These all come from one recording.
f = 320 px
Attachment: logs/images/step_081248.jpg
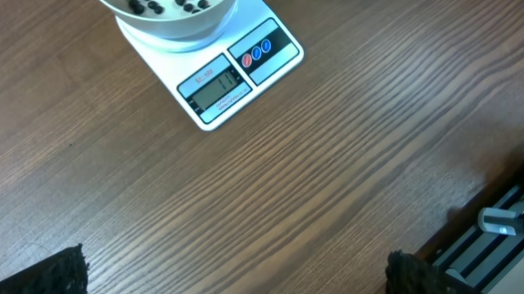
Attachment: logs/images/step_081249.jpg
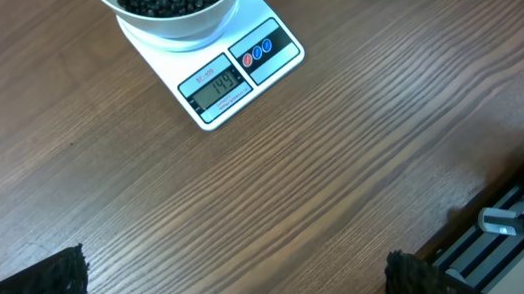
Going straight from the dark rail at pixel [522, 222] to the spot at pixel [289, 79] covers 298 millimetres.
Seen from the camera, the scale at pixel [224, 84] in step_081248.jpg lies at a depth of 362 millimetres.
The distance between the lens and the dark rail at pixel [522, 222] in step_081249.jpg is 358 millimetres.
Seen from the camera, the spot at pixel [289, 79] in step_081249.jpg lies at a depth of 392 millimetres.
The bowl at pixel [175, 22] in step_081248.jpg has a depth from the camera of 286 millimetres.
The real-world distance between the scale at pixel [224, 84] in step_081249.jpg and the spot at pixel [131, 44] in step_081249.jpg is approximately 129 millimetres.
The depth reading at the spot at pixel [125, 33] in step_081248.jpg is 369 millimetres.
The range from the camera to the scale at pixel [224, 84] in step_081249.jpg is 365 millimetres.
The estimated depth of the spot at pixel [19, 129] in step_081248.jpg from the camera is 352 millimetres.
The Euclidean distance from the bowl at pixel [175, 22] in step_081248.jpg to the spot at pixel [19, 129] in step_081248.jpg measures 229 millimetres.
